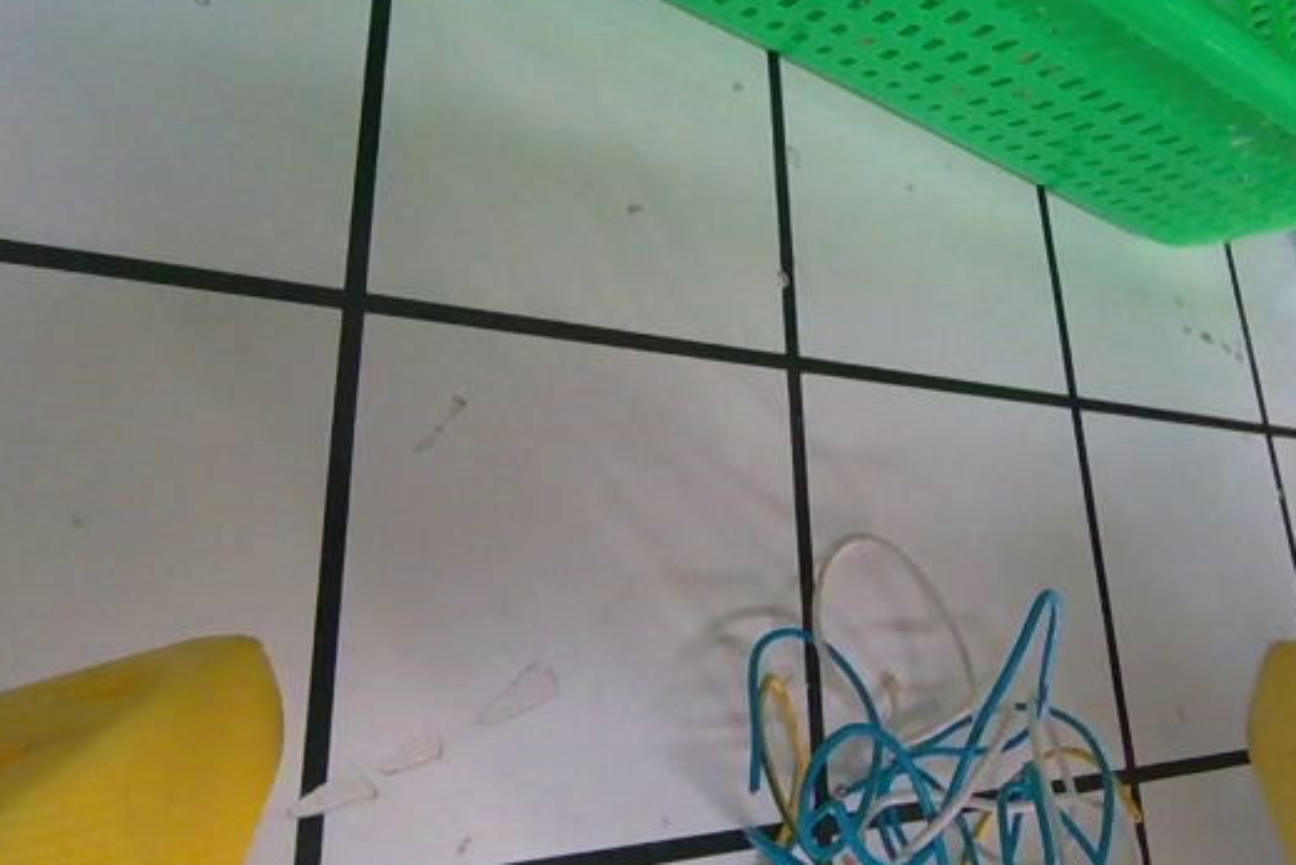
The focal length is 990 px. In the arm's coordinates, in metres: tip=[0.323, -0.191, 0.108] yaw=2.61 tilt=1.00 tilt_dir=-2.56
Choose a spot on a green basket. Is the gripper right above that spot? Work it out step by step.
Green basket: at (1187, 18)
Going straight down, the gripper lands at: (439, 709)
Offset right in the image ≈ 0.093 m
Offset up in the image ≈ 0.120 m
Image right, in the arm's axes = (cos(yaw), sin(yaw)) = (cos(2.61), sin(2.61)) = (-0.862, 0.507)
Image up, in the arm's axes = (-sin(yaw), cos(yaw)) = (-0.507, -0.862)
Move = offset right × image right + offset up × image up = 0.093 × (-0.862, 0.507) + 0.120 × (-0.507, -0.862) = (-0.141, -0.056) m
Goal = tip + move = (0.323, -0.191) + (-0.141, -0.056) = (0.182, -0.247) m
Length of the move = √((-0.141)² + (-0.056)²) = 0.152 m
Lined up (within 0.02 m)? 0.152 ≥ 0.02, so no
